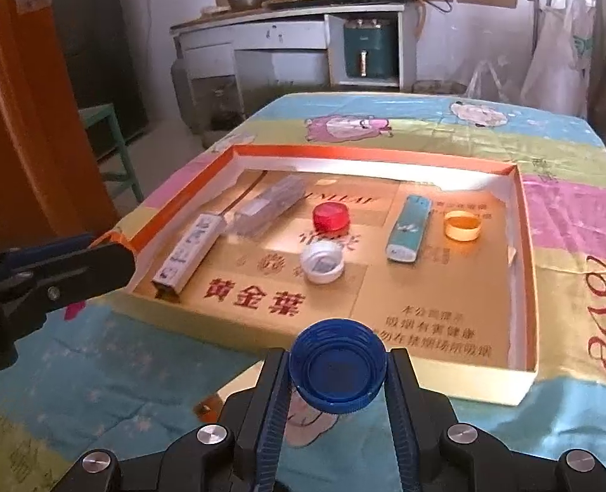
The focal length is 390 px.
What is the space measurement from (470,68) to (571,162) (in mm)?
1693

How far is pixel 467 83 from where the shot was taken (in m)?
1.811

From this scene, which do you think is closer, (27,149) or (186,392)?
(186,392)

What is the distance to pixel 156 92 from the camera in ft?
8.738

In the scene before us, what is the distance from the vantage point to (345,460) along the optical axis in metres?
0.175

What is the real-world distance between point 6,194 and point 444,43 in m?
2.026

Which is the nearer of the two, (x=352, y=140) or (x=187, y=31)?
(x=352, y=140)

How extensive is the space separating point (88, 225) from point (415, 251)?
0.322 metres

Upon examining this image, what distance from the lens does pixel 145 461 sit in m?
0.073

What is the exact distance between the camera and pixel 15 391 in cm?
22.7

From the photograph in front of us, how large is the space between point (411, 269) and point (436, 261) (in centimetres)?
2.1

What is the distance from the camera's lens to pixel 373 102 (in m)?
0.588

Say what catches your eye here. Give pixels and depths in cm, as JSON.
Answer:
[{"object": "blue cap", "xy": [338, 372], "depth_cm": 11.6}, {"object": "kitchen counter", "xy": [284, 15], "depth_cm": 152.7}]

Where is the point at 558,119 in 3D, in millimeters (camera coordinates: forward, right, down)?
(494, 392, -204)

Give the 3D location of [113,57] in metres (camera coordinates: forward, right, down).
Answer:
(2.291, -1.359, -1.319)

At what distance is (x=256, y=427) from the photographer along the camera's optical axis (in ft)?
0.270

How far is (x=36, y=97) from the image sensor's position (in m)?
0.279

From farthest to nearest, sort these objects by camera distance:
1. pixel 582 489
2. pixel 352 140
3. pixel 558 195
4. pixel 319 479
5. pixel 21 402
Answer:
pixel 352 140 → pixel 558 195 → pixel 21 402 → pixel 319 479 → pixel 582 489
